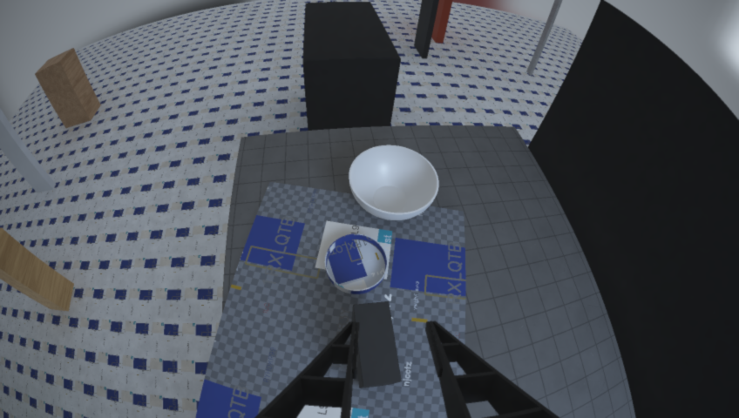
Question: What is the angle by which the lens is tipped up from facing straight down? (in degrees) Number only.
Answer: 35

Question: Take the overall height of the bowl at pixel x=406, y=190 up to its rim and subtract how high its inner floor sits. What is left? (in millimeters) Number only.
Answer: 56

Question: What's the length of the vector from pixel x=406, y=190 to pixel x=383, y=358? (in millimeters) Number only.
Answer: 295

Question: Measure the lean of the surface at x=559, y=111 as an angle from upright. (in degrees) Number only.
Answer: 0

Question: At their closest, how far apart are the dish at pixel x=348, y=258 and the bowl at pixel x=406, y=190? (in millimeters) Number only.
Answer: 31

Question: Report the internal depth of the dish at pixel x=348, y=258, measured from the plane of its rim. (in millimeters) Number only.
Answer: 15

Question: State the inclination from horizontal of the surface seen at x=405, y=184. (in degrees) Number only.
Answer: 39

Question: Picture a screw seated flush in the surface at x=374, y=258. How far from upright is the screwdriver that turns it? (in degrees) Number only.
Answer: 0

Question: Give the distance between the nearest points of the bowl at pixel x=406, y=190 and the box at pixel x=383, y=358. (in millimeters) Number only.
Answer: 132

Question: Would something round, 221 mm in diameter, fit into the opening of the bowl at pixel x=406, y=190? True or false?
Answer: false

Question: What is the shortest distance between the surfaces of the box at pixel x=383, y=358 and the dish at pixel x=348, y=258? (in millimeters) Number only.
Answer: 38

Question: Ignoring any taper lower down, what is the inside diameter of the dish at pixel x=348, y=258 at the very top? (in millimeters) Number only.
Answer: 85

